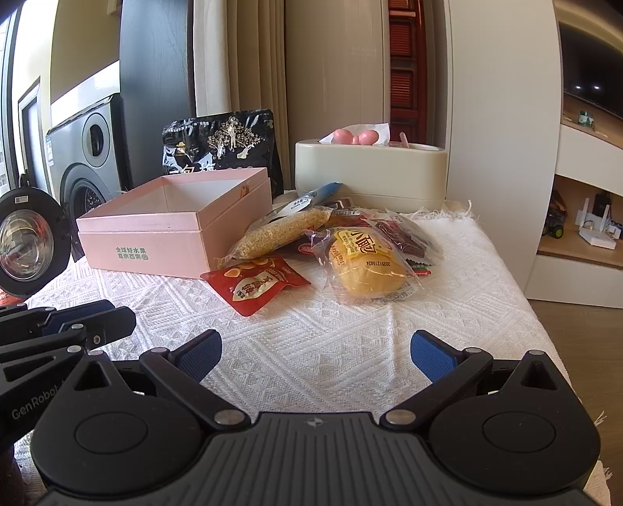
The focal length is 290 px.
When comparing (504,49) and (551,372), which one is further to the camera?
(504,49)

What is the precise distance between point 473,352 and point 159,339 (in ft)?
0.67

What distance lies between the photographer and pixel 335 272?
0.24 meters

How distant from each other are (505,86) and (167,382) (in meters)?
1.10

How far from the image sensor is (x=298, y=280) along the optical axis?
0.826ft

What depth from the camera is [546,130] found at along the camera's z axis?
687mm

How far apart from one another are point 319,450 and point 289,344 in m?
0.15

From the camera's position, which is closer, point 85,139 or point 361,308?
point 361,308

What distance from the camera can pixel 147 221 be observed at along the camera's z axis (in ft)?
0.81

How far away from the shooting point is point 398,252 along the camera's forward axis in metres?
0.24

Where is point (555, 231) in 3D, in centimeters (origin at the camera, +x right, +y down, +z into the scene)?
(105.9, -14.0, 94.4)

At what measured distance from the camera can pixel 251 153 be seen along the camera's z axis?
0.45 m

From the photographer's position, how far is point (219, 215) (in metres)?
0.27

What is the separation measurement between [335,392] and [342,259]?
0.11m

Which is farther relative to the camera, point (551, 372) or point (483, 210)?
point (483, 210)

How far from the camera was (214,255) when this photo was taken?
26.5 centimetres

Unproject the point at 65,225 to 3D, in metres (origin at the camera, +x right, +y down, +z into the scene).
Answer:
(-1.097, -0.163, 0.922)

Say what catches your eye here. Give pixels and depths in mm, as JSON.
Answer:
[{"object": "beige tissue holder", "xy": [370, 171], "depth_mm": 398}, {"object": "open pink box", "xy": [155, 241], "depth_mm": 255}, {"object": "red packet", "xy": [255, 286], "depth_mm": 230}, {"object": "long grain bar packet", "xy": [276, 233], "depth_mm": 275}, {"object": "black snack bag", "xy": [221, 143], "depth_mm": 459}]
